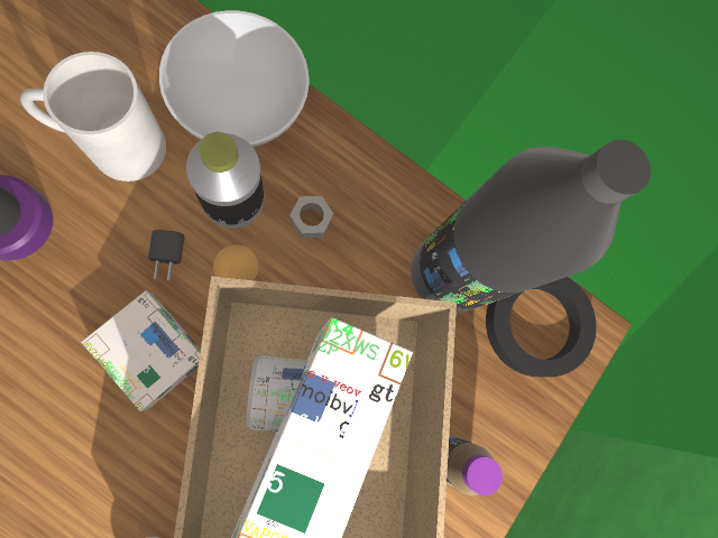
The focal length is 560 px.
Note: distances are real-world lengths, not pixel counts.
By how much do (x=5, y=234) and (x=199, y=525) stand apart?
0.316 metres

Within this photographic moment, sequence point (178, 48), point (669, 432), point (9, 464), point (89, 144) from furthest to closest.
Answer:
point (669, 432)
point (178, 48)
point (9, 464)
point (89, 144)

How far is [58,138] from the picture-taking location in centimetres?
56.6

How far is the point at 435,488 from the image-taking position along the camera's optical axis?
44.4 cm

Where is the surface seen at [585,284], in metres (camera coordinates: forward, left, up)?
(1.444, -0.584, -0.039)

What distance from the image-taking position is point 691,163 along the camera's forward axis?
1.549m

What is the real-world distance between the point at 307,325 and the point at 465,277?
0.607ft

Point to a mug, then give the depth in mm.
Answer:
(100, 104), 543 mm

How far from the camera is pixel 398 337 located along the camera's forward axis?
570 mm

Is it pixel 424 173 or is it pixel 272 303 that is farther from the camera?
pixel 424 173

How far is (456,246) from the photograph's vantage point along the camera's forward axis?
434 millimetres

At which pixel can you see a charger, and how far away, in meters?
[166, 249], 0.539 meters

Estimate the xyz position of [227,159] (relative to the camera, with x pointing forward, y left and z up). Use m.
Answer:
(0.449, 0.106, 0.088)

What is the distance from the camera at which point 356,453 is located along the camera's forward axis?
0.385 meters

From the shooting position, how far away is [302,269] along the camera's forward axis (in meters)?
0.574

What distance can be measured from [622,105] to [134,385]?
1.512 m

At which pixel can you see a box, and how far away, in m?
(144, 351), 0.510 m

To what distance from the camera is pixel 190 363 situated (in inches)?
20.19

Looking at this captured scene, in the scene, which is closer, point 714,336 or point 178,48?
point 178,48
